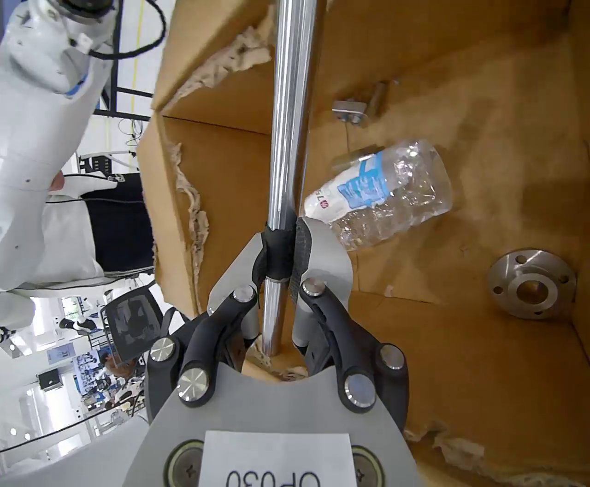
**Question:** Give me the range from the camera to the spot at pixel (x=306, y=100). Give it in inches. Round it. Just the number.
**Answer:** 3

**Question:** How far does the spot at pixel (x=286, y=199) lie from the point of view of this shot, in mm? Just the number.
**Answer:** 110

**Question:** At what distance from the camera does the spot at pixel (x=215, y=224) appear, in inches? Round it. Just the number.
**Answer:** 10

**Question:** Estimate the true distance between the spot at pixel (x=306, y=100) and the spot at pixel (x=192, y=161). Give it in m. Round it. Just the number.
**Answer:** 0.19

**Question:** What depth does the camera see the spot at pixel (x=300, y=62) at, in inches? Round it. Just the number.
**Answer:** 3

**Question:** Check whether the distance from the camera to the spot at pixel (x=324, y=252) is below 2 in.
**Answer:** nope

